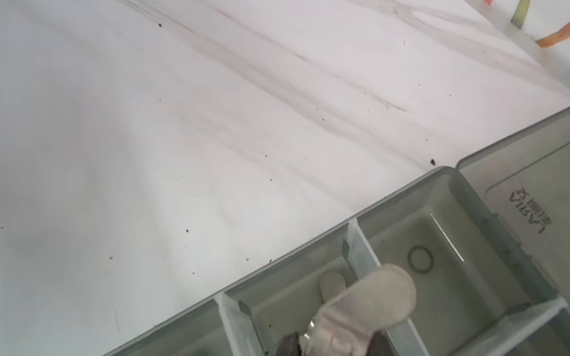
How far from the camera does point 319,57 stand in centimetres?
28.2

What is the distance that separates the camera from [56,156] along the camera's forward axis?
0.267 meters

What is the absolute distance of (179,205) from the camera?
23.7 cm

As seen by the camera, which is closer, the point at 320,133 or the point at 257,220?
the point at 257,220

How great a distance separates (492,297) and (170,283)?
0.186m

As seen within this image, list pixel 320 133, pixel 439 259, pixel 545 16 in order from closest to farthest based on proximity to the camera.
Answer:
pixel 439 259, pixel 320 133, pixel 545 16

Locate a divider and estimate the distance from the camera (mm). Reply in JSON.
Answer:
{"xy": [363, 252], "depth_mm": 158}

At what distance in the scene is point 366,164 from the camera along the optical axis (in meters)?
0.233

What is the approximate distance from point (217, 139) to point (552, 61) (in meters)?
0.302

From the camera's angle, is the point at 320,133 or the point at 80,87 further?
the point at 80,87

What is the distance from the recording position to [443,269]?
0.633ft

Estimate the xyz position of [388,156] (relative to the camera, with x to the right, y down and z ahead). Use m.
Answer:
(0.074, -0.015, 0.233)

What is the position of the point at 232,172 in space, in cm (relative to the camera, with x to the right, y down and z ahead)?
(-3.5, -0.4, 24.3)

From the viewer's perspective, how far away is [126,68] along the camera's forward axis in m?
0.299

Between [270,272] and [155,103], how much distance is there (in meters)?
0.176

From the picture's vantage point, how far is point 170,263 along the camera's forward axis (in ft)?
0.723

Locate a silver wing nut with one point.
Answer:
(363, 312)

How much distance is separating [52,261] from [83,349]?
0.187 feet

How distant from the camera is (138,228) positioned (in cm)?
23.4
